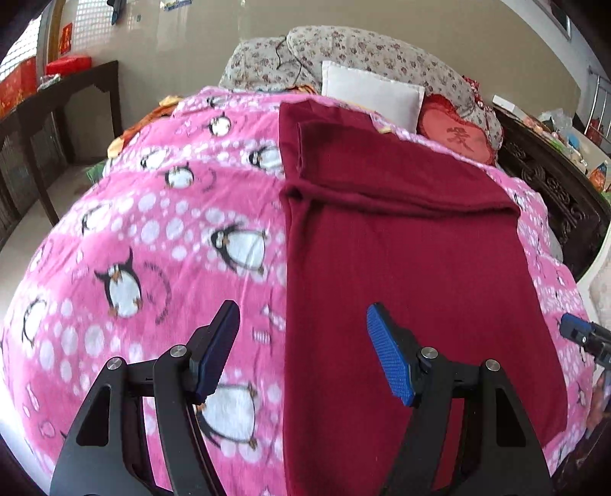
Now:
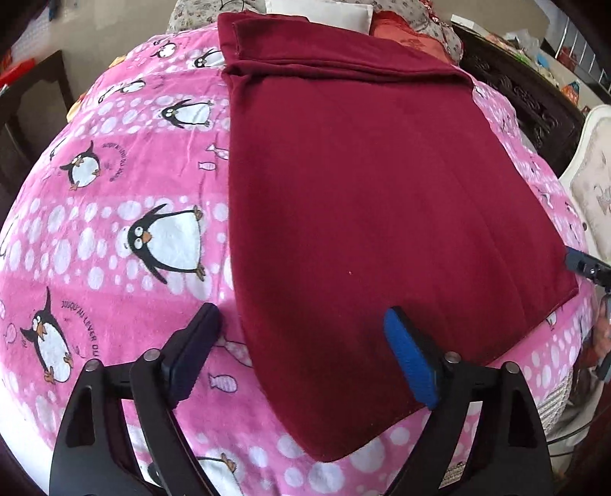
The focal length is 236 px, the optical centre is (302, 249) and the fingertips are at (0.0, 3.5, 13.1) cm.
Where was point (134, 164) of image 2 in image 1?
[182, 309]
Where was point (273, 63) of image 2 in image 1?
[334, 190]
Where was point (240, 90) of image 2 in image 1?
[298, 226]
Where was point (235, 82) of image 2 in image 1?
[294, 212]
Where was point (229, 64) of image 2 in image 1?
[289, 183]
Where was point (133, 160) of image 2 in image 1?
[180, 301]
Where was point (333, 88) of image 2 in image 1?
[390, 228]
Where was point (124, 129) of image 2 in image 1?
[168, 246]
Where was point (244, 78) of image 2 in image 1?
[303, 208]
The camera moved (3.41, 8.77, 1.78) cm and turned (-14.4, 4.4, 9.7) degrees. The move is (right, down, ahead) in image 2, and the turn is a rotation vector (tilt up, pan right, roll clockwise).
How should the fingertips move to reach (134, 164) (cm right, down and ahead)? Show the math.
Match in image 1: (182, 309)
Lens distortion: too large to triangulate
Depth: about 14.1 cm
Right of the camera: about -13.1 cm
Down from the camera: about -6.6 cm
From the fingertips = (right, down, depth) - fingertips = (-13.1, -6.6, 14.1) - (0.0, 3.5, 13.1) = (-13.1, -10.1, 1.0) cm
Would the fingertips close on that exact spot? no
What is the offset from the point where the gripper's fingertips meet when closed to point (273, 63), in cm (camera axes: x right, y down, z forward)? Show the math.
Match in image 1: (334, 190)
Lens distortion: too large to triangulate
Depth: about 20.8 cm
Right of the camera: about -3.3 cm
Down from the camera: about -21.5 cm
From the fingertips = (right, down, depth) - fingertips = (-3.3, -21.5, 20.8) - (0.0, 3.5, 13.1) = (-3.3, -25.0, 7.7) cm
Would the fingertips close on that exact spot? no
